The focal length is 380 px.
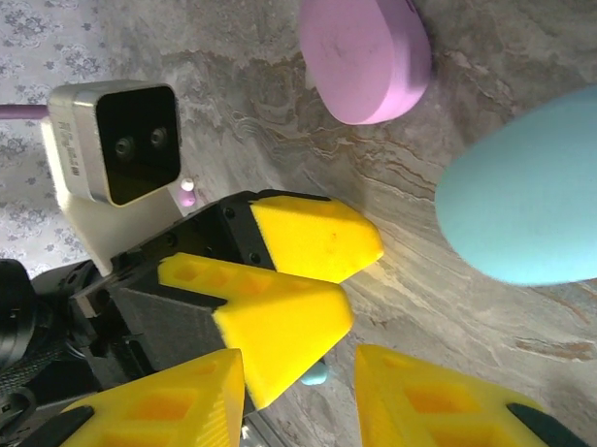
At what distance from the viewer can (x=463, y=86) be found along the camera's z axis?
0.411 feet

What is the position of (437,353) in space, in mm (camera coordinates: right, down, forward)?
(60, 56, 163)

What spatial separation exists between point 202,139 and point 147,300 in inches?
9.41

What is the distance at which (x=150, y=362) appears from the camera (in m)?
0.124

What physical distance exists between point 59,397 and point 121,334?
122 millimetres

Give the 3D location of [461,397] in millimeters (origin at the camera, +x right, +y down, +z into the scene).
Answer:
(30, 31, 68)

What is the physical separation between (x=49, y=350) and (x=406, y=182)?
0.652 feet

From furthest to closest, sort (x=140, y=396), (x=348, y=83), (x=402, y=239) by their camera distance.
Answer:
(x=402, y=239)
(x=348, y=83)
(x=140, y=396)

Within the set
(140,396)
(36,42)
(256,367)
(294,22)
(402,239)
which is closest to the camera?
(140,396)

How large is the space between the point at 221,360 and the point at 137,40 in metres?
0.448

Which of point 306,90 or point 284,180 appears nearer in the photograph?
point 306,90

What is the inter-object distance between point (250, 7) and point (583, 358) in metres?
0.227

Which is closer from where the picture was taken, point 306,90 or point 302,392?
point 306,90

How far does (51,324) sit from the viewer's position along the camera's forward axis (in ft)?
0.621

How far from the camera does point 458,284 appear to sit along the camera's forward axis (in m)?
0.145

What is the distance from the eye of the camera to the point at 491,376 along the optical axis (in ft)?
0.468

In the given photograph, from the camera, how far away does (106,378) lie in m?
0.140

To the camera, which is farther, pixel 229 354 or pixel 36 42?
pixel 36 42

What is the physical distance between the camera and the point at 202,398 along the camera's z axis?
67 mm

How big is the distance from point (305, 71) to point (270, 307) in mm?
133

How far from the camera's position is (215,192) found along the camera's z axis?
0.334 m

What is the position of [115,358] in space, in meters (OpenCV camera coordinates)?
(-0.065, 0.048, 0.132)

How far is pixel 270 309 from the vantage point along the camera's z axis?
0.106 metres
